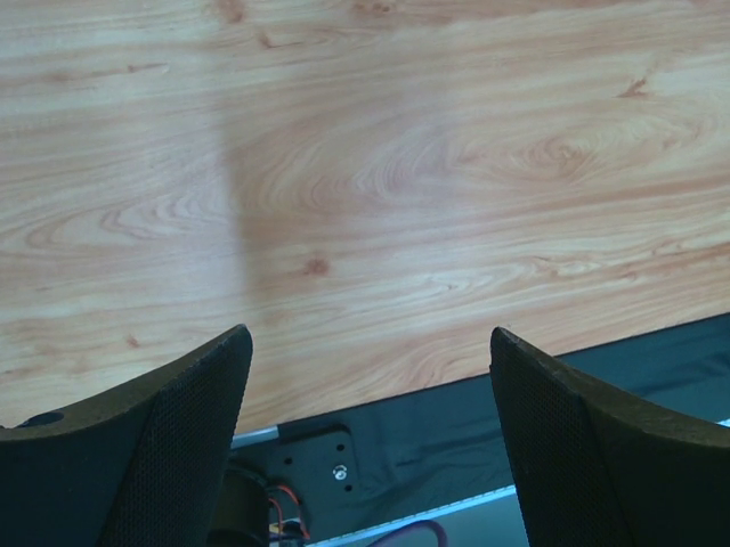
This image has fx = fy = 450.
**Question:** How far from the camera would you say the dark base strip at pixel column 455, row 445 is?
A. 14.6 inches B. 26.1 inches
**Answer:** A. 14.6 inches

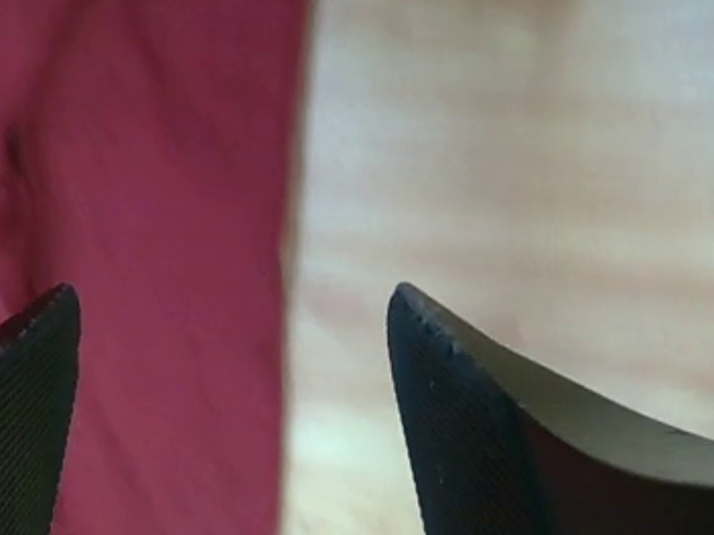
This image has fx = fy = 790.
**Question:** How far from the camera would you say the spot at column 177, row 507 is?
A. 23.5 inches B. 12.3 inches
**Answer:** B. 12.3 inches

